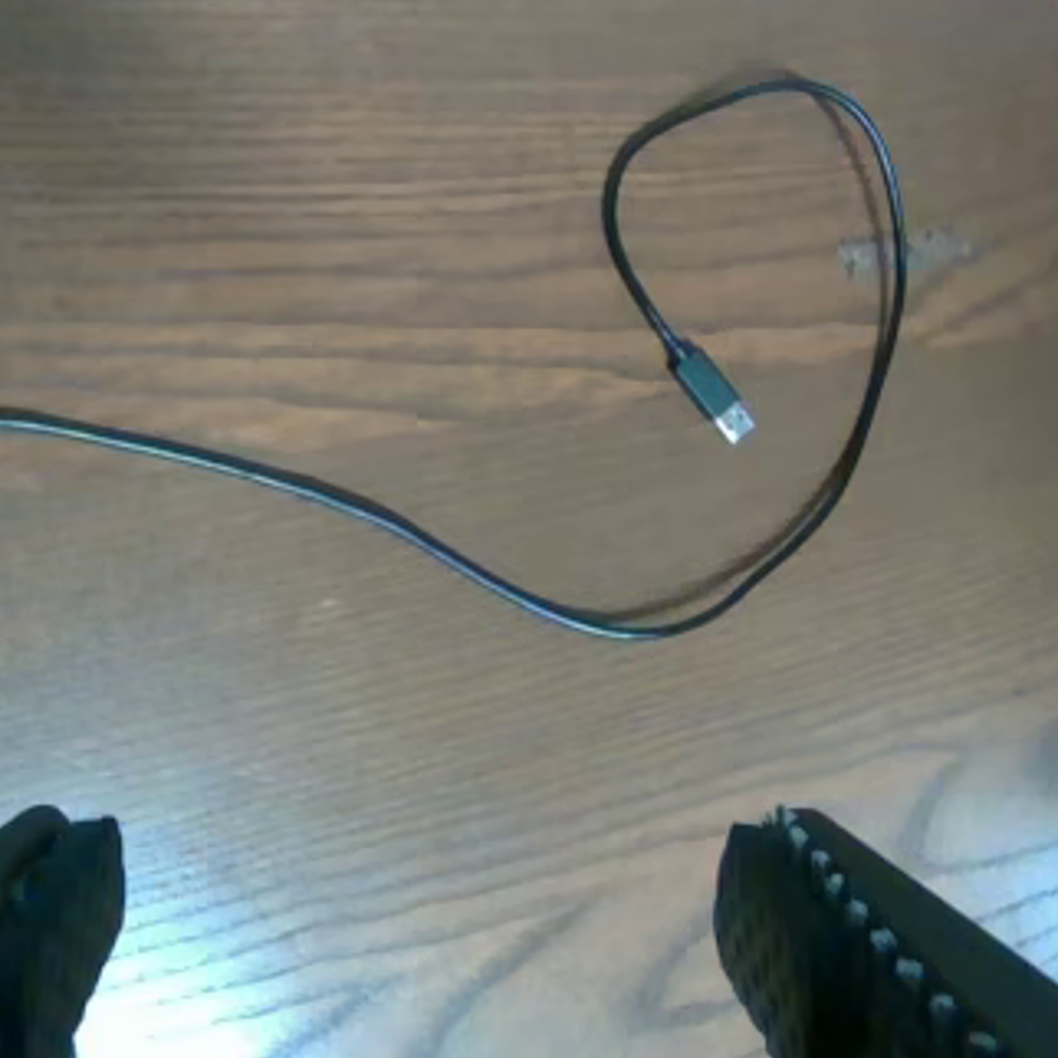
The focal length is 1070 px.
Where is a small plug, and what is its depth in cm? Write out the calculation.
Pixel: (698, 376)
Edges: (679, 351), (744, 434)
Size in pixels = √((744 − 679)² + (434 − 351)²) = 105 px
Actual size ≈ 4.4 cm
Depth = focal length × actual size ÷ size in pixels = 1070 × 4.4 ÷ 105 = 44.8 cm
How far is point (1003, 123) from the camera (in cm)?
51.7
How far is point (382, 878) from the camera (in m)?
0.359
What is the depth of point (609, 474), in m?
0.409
